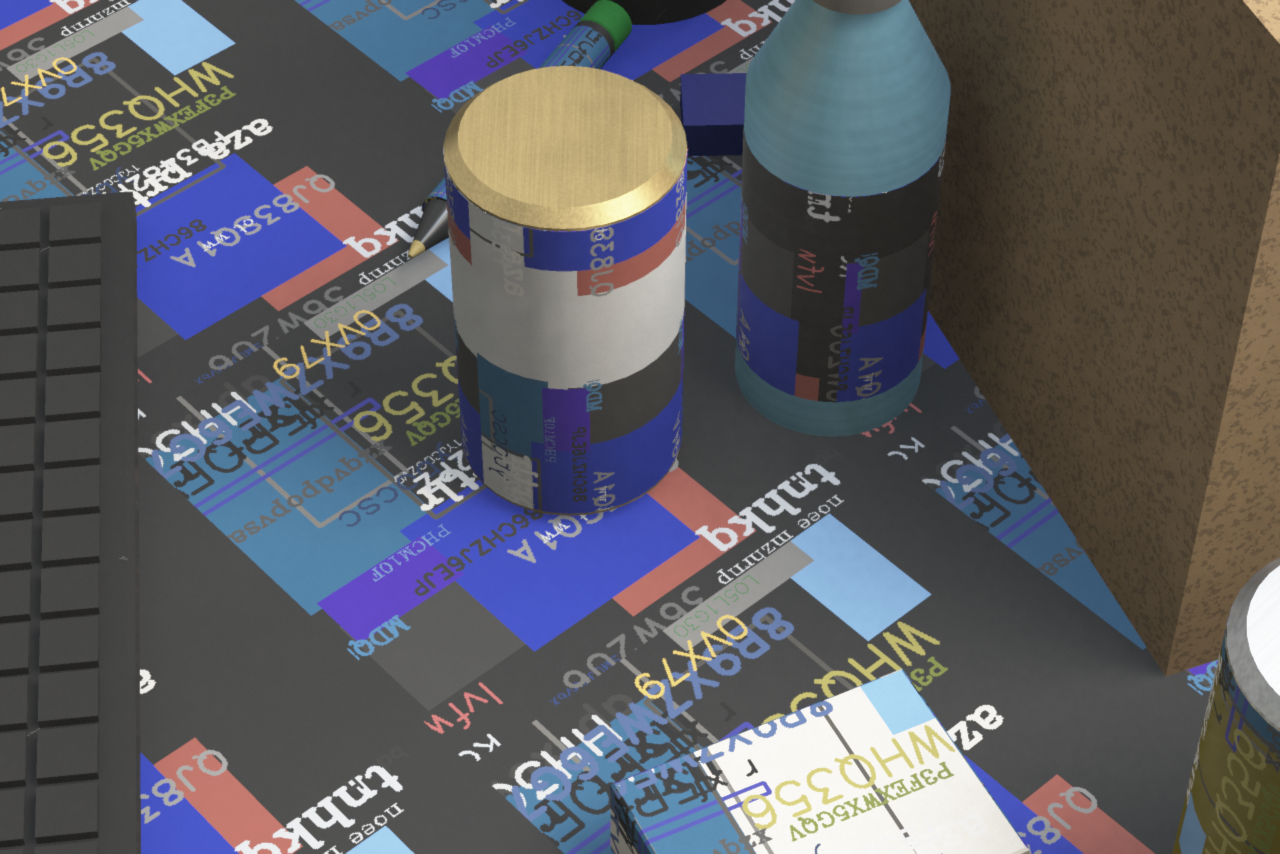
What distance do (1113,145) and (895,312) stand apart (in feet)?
0.36

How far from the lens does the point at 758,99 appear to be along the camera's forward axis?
0.80m

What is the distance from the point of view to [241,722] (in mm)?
793

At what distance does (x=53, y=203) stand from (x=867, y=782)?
0.34 meters

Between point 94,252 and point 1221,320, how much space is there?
0.36 meters

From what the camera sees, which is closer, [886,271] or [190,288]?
[886,271]

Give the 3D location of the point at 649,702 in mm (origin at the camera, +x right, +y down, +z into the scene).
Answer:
(3, 76, 798)

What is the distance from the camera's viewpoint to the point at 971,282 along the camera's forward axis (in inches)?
33.99

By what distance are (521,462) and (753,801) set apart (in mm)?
139

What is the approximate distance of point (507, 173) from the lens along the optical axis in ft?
2.51

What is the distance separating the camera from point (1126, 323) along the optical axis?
76.7cm

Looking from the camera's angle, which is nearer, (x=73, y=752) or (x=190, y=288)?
(x=73, y=752)

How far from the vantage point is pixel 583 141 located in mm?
774

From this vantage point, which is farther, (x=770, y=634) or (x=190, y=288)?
(x=190, y=288)

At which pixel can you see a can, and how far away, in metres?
[568, 287], 0.772 metres

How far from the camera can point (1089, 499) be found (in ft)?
2.70

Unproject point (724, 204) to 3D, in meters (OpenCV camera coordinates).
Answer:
(0.028, -0.073, 0.938)

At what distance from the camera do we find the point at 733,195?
3.087 feet
